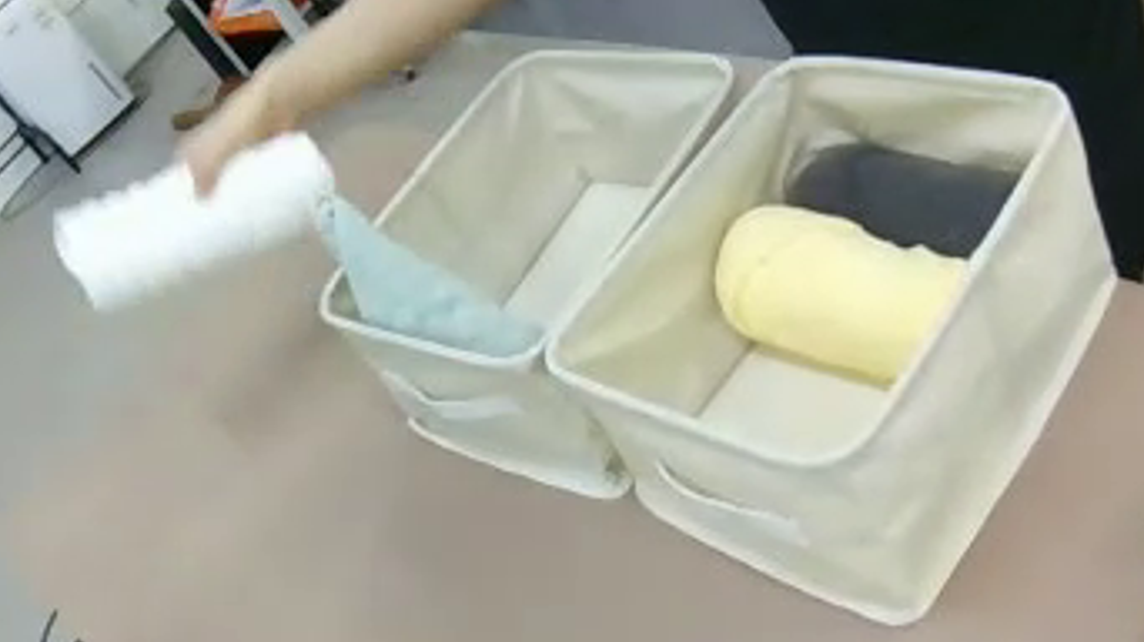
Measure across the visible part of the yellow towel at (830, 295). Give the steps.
Actual size: about 8.5 cm
Endpoints: (809, 358), (854, 225)
Size in the image = sqrt((854 - 809)^2 + (358 - 225)^2) = 140 px
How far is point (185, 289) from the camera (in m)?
3.093
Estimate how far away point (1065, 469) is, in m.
0.616
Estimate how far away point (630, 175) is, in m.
0.963
